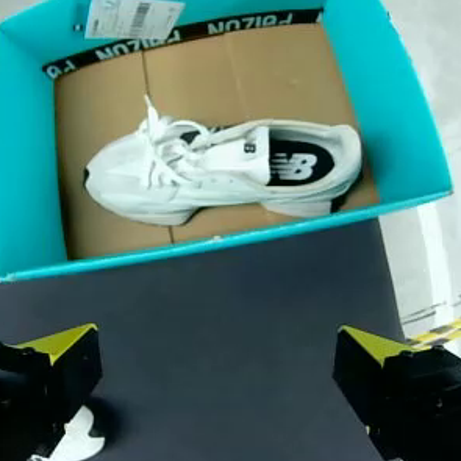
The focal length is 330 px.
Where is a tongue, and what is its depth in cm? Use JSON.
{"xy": [243, 155], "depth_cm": 28.1}
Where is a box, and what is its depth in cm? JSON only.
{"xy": [285, 33], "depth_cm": 39.8}
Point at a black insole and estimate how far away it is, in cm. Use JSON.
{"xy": [299, 163], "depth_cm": 33.9}
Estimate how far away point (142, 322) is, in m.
0.38
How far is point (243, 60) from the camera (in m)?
0.40
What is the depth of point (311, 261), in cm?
37.4
